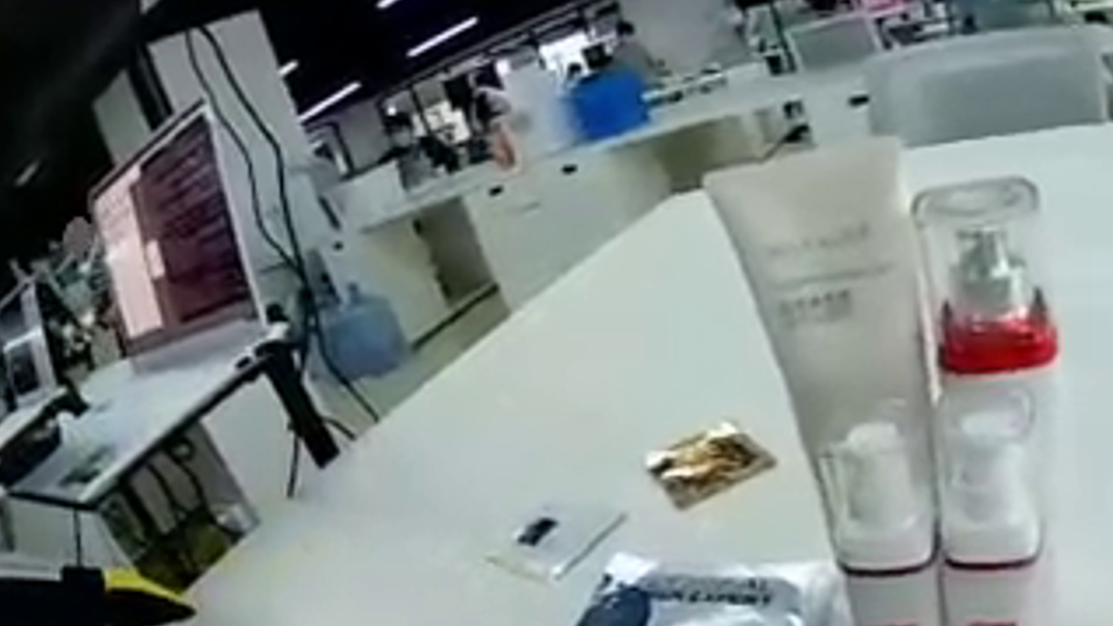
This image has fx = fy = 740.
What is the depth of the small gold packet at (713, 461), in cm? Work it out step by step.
True size ≈ 6.3 cm
Edge pixels: (660, 483), (757, 444)
Apparent size = √((757 - 660)² + (483 - 444)²) = 105 px
Depth = focal length × true size / apparent size = 740 × 6.3 / 105 = 44.4 cm
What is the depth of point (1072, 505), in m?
0.287
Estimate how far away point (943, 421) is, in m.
0.183
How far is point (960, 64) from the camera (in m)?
1.052
